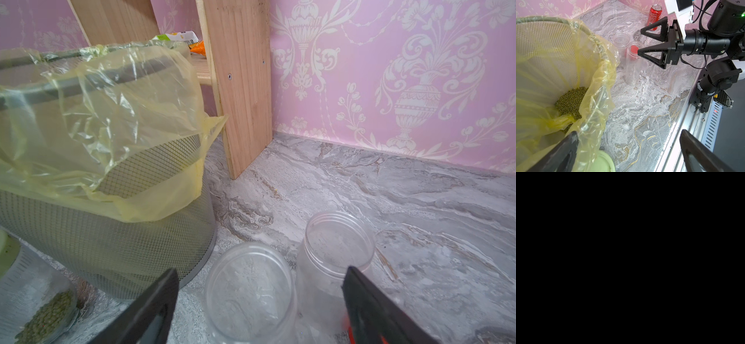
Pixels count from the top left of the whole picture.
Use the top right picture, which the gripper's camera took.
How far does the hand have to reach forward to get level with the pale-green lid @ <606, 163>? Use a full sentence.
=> Along the tool axis, the pale-green lid @ <606, 163> sits beyond the tool tip by 52 mm.
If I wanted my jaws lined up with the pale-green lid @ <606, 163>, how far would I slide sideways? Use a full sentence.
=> Compared with the fingertips, the pale-green lid @ <606, 163> sits off to the side by 45 mm left.
